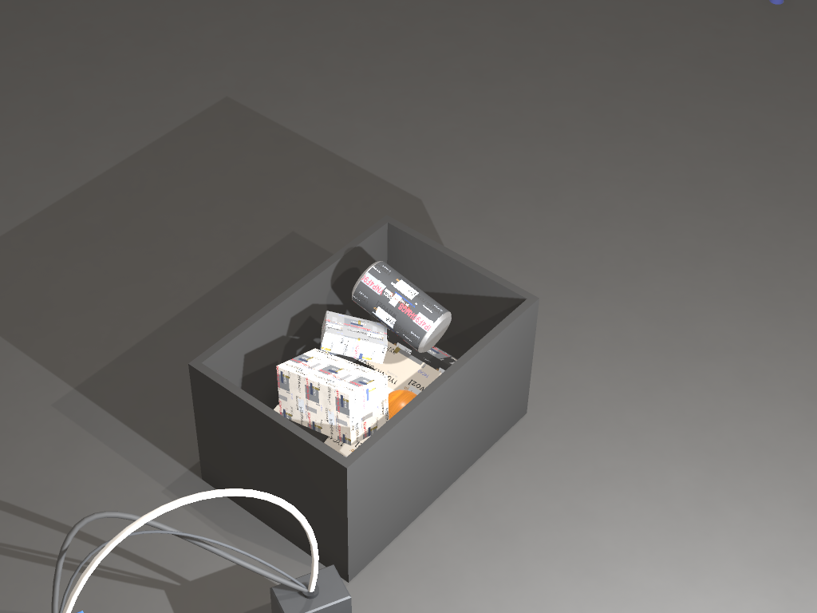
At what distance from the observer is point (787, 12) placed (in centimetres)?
283.3

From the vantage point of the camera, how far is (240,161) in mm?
2454

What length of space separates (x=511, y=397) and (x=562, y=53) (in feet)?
3.141

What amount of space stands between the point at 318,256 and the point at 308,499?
591mm

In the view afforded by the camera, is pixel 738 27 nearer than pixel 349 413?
No

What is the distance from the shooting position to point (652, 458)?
1.990 meters

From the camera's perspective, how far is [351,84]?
262.6 centimetres

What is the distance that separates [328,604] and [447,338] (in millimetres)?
507

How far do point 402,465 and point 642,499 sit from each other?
13.91 inches

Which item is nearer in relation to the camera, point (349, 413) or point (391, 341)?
point (349, 413)

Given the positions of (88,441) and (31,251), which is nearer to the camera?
(88,441)

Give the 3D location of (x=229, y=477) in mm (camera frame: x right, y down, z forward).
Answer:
(-232, 222, 1891)

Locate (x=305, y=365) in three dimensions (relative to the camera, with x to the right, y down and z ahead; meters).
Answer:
(-0.128, 0.074, 1.812)

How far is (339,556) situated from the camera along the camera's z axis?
1.808m

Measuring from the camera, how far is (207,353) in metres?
1.810

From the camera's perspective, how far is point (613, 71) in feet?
8.769

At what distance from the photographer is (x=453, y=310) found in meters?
2.012
